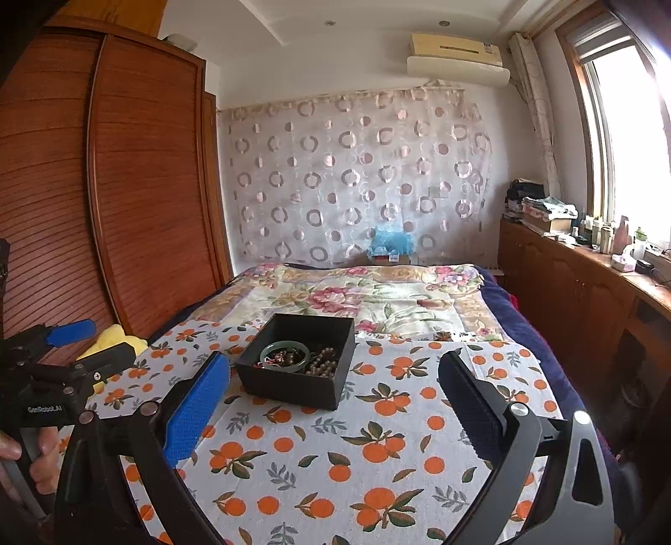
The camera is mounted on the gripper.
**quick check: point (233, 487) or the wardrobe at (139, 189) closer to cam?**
Point (233, 487).

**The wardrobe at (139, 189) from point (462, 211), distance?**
Best guess: 217.2 centimeters.

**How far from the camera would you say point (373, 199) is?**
It's roughly 204.7 centimeters from the lens.

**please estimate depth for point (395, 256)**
Its depth is about 197.6 centimeters.

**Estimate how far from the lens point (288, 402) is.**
Approximately 29.5 centimeters.

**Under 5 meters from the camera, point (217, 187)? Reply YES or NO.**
YES

